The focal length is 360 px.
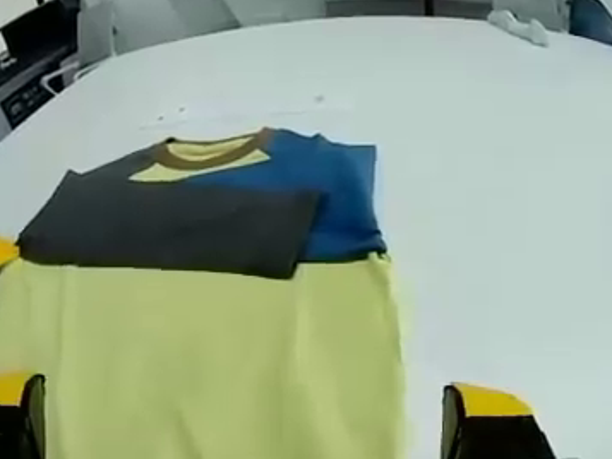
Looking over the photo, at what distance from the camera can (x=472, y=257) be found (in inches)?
9.58

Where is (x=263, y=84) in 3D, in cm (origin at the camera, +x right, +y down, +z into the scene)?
(-6.1, -22.5, 52.7)

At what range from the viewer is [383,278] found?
0.775 ft

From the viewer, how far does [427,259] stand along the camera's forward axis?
9.75 inches

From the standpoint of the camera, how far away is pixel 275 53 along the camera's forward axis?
2.156 feet

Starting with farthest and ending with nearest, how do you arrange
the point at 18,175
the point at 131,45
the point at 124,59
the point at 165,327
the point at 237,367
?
the point at 131,45 → the point at 124,59 → the point at 18,175 → the point at 165,327 → the point at 237,367

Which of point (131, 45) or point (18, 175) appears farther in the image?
point (131, 45)

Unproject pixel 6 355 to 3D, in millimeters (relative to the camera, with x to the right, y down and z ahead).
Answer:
(-229, 104, 199)

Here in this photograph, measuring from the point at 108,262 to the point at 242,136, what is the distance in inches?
8.33

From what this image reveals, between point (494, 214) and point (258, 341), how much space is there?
210 mm

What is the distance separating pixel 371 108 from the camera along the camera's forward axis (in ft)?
1.398

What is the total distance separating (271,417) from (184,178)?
25.2cm

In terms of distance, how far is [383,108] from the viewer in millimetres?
425

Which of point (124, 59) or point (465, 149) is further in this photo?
point (124, 59)

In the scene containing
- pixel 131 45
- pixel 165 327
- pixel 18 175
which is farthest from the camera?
pixel 131 45

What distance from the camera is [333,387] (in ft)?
0.609

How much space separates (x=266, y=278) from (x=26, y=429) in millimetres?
193

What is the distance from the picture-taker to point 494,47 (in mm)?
624

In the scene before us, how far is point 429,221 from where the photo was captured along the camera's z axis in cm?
27.4

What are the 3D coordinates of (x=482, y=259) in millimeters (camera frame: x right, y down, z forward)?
(130, 22, 241)

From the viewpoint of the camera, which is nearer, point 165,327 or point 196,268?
point 165,327

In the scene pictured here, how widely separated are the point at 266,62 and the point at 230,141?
305mm

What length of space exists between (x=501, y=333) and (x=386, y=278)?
0.283ft
